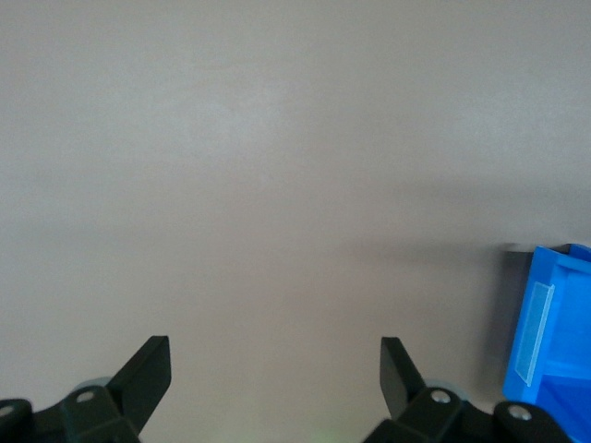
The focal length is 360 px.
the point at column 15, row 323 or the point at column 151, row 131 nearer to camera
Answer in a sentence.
The point at column 151, row 131 is closer to the camera.
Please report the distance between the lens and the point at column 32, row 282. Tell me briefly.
Roughly 0.644 meters.
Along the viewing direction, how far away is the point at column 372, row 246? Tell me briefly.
Looks like 0.567 meters.
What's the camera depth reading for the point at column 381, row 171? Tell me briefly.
Roughly 0.541 meters.
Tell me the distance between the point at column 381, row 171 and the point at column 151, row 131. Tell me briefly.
Around 0.366 meters, point to point.
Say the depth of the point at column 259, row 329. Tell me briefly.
Looks like 0.615 meters.
